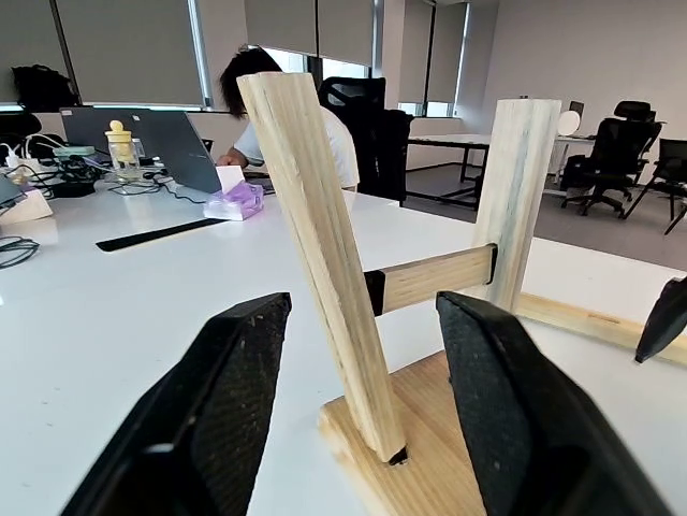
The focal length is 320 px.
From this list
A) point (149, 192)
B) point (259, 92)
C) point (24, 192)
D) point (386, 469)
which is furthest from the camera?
point (149, 192)

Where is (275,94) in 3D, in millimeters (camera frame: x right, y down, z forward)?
(-29, -69, 121)

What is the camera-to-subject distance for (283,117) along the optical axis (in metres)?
0.124

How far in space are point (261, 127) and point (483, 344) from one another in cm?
11.5

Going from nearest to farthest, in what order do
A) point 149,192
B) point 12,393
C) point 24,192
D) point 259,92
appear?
point 259,92 < point 12,393 < point 24,192 < point 149,192

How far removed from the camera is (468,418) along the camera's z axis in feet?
0.253

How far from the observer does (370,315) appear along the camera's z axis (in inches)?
6.39

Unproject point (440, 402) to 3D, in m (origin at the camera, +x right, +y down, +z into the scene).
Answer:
(0.063, 0.089, 0.236)

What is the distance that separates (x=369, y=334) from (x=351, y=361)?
0.67 inches

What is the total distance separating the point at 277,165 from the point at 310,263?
1.74 inches

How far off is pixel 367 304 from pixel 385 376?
0.047m

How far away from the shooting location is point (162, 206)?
707 mm

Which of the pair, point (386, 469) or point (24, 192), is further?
point (24, 192)

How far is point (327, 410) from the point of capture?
0.224m

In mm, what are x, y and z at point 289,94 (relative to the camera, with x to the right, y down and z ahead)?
(-25, -70, 124)

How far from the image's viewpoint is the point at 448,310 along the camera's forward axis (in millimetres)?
92

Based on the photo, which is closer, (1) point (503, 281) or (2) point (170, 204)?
(1) point (503, 281)

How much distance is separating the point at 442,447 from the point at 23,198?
0.797 m

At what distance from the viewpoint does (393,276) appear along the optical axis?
17.4cm

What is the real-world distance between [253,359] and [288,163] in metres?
0.084

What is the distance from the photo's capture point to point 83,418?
237 mm

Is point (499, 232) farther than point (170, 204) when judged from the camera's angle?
No

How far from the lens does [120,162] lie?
99.9cm
